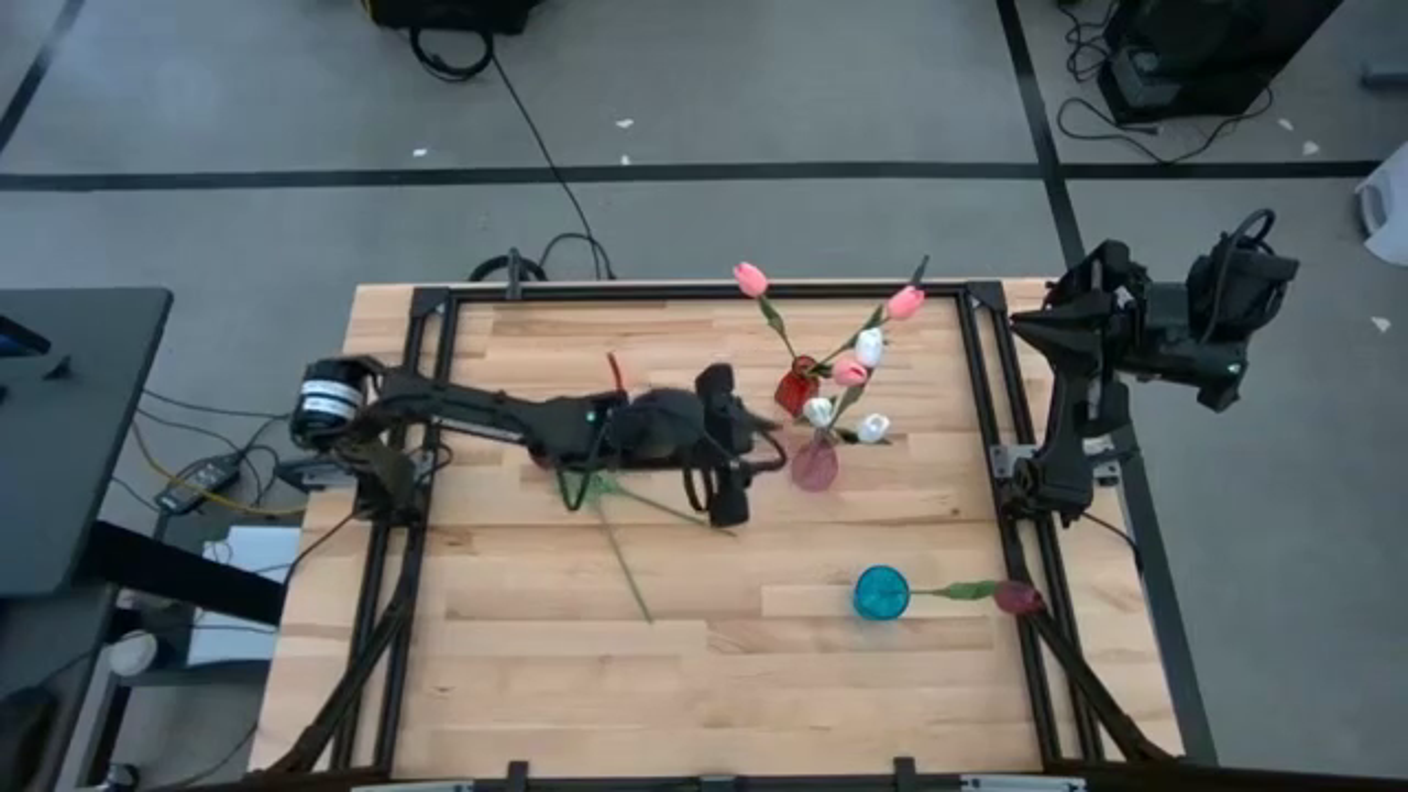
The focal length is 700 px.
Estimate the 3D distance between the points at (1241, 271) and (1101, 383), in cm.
14.6
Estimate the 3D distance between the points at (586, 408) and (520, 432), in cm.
7.4
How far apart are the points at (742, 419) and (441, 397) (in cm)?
30.5
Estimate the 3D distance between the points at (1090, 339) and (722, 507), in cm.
39.9
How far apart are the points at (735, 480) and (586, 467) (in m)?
0.170
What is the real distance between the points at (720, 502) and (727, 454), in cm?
7.2
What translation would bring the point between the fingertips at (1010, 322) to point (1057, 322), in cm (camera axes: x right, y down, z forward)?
4.5, 0.0, 0.2
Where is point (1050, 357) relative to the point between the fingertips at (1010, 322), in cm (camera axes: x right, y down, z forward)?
3.9, 3.3, 0.3
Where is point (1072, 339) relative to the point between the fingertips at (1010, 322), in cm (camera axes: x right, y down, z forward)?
4.8, 1.8, -2.1
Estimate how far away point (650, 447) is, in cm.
71.1
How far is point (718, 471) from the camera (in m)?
0.804
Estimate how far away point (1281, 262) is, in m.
0.602
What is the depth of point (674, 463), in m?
0.773
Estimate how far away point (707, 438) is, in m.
0.761
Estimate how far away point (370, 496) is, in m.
0.887
